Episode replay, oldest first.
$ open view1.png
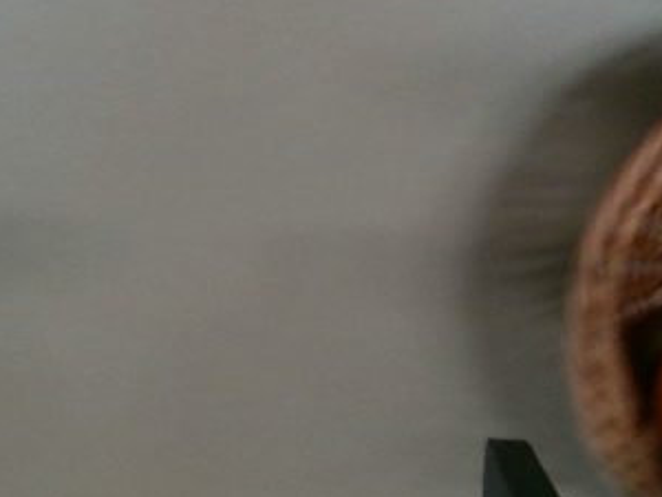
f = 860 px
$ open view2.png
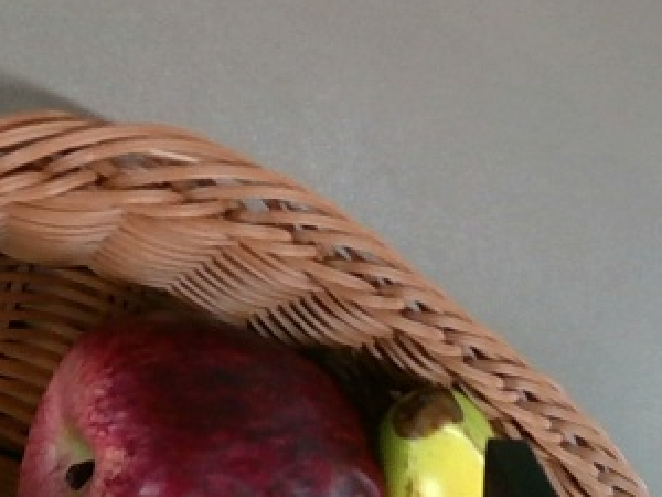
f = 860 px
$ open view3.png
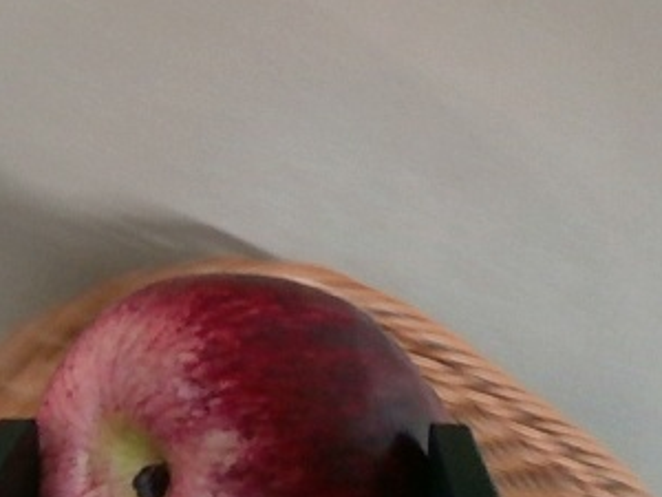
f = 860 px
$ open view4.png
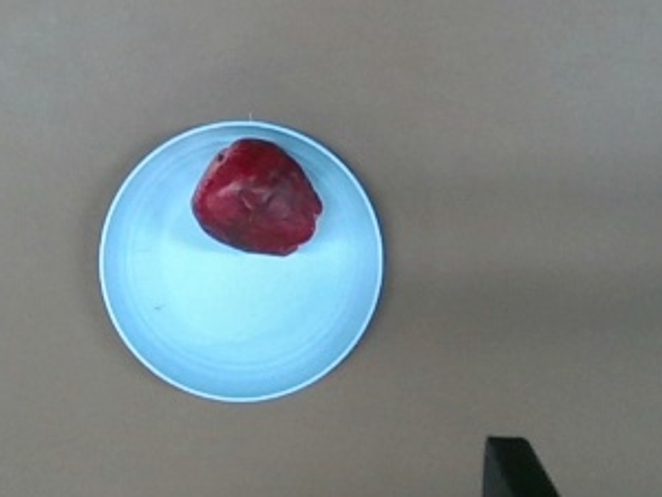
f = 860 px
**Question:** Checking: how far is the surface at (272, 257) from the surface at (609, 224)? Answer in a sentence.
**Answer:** The Euclidean distance from the surface at (272, 257) to the surface at (609, 224) measures 10.0 inches.

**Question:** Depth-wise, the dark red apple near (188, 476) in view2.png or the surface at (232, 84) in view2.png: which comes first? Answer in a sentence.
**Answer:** Of the dark red apple near (188, 476) in view2.png and the surface at (232, 84) in view2.png, the camera is closer to the dark red apple near (188, 476) in view2.png.

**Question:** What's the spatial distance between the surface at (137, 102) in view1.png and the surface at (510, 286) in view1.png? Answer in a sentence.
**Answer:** In the real scene, the surface at (137, 102) in view1.png and the surface at (510, 286) in view1.png are separated by 7.7 inches, point to point.

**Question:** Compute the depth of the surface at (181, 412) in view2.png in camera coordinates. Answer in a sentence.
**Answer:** The surface at (181, 412) in view2.png is at a depth of 7.5 inches.

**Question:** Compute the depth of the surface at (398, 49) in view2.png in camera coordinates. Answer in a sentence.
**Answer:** Seen from the camera, the surface at (398, 49) in view2.png lies at a depth of 10.7 inches.

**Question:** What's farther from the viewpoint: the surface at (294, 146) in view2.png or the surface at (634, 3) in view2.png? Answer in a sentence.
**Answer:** Comparing the surface at (634, 3) in view2.png and the surface at (294, 146) in view2.png, the more distant object is the surface at (634, 3) in view2.png.

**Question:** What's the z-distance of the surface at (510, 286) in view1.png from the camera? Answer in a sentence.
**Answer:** The distance between the camera and the surface at (510, 286) in view1.png comes out to 16.4 inches.

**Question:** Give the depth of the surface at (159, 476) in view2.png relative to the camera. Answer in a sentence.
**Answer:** In camera coordinates, the surface at (159, 476) in view2.png has a depth of 7.2 inches.

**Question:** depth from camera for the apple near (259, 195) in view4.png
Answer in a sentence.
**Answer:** The camera is separated from the apple near (259, 195) in view4.png by 21.0 inches.

